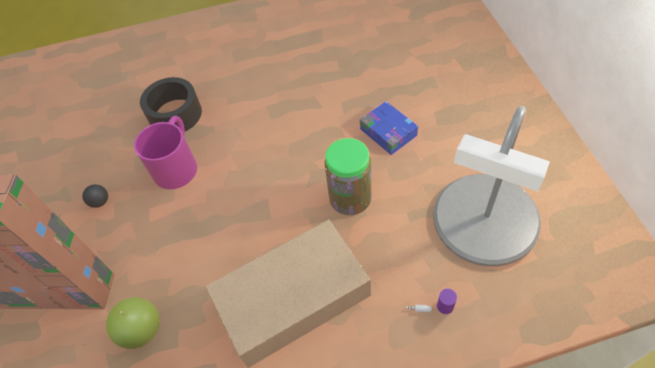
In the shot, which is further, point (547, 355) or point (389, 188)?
point (389, 188)

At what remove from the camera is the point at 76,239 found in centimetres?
73.3

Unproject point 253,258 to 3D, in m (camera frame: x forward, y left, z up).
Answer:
(0.835, 0.115, -0.117)

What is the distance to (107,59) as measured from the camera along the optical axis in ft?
3.68

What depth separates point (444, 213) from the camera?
83.3 centimetres

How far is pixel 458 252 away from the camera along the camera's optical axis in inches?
31.40

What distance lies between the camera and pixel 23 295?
2.533 feet

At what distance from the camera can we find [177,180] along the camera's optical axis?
2.973 ft

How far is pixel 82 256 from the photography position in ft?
2.45

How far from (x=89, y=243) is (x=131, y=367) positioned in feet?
0.76

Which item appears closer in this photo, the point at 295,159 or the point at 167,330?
the point at 167,330

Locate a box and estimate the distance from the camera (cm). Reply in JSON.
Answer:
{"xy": [388, 127], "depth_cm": 92.5}

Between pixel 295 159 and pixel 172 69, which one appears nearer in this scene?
pixel 295 159

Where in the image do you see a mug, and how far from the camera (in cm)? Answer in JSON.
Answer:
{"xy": [162, 145], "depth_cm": 93.7}

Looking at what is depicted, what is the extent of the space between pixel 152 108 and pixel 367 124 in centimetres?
40.5

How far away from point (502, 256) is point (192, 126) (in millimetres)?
593

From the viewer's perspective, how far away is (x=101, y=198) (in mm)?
889

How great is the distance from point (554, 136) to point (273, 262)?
0.54 m

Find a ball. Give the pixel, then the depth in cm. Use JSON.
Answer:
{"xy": [95, 196], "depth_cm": 88.4}

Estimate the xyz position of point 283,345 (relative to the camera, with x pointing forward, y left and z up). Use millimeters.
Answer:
(746, 61, -227)
